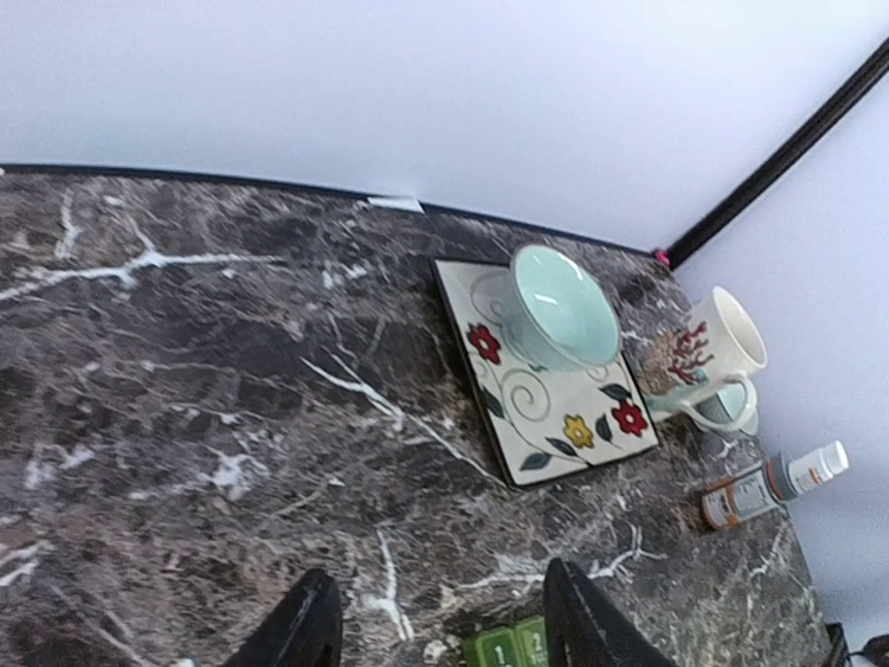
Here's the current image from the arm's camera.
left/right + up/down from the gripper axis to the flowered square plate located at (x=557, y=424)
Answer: 0.100 m right, then 0.137 m down.
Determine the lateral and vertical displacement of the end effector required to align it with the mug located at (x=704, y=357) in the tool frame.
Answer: 0.249 m right, then 0.092 m down.
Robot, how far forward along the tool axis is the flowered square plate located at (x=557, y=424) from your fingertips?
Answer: 0.260 m.
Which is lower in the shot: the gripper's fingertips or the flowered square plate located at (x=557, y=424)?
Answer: The gripper's fingertips.
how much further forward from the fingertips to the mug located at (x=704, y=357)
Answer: 0.290 m.
